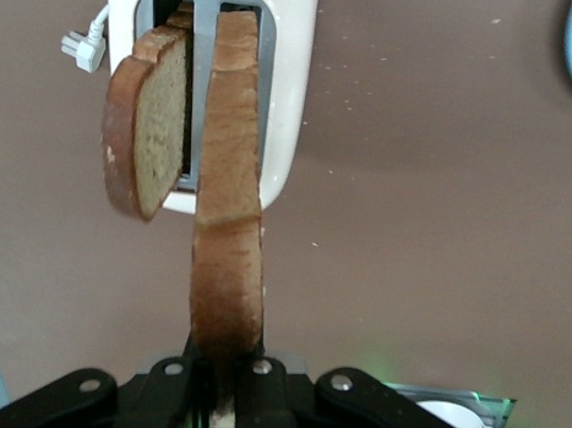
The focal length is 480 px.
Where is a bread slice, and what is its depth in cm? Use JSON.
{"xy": [145, 111], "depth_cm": 25.3}
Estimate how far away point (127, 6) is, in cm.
28.6
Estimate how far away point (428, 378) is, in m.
0.650
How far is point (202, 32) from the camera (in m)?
0.295
